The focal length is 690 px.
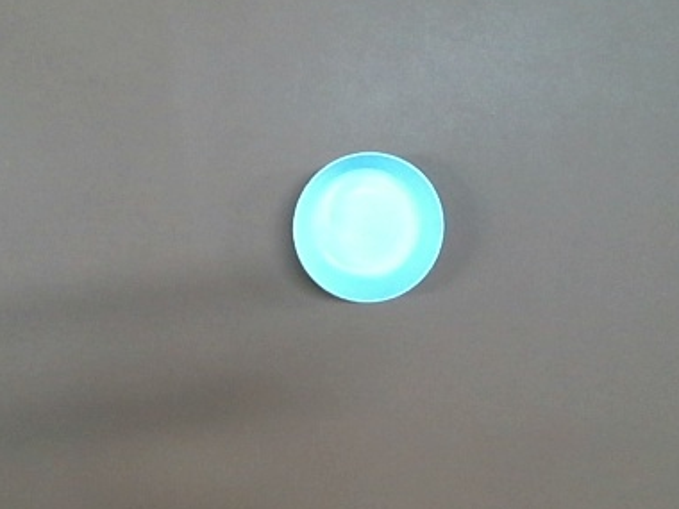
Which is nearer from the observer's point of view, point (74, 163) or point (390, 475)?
point (74, 163)

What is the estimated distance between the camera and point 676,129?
594 mm

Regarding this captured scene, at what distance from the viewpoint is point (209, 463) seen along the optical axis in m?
0.63

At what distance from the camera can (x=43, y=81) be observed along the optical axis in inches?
22.90

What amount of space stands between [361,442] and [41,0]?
1.542ft

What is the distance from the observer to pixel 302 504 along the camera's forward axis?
2.097 ft

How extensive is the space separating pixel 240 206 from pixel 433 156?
168mm

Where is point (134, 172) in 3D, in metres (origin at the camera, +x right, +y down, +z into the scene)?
(-0.177, -0.071, 0.593)

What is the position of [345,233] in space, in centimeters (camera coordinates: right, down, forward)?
(0.4, -1.8, 60.1)

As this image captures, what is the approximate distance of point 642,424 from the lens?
630 mm

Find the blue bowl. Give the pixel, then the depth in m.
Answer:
(370, 229), 0.601 m

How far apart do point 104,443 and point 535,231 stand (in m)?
0.44

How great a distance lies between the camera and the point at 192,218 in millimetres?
600

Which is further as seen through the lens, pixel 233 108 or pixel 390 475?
pixel 390 475

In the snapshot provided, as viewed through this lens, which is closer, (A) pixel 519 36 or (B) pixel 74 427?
(A) pixel 519 36

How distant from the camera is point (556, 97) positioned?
59.0 cm

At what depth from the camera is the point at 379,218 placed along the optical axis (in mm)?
600

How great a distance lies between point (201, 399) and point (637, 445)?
1.312 ft
